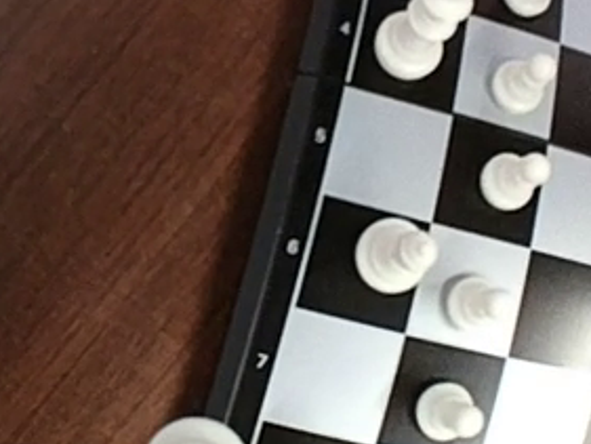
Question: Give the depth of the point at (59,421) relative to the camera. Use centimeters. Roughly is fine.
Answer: approximately 19cm

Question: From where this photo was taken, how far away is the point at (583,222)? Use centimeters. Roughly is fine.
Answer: approximately 20cm

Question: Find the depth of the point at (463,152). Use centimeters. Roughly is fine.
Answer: approximately 20cm

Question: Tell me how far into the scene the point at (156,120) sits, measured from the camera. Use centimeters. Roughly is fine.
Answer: approximately 21cm

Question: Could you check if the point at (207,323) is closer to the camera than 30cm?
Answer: yes

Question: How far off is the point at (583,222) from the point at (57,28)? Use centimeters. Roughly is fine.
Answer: approximately 17cm

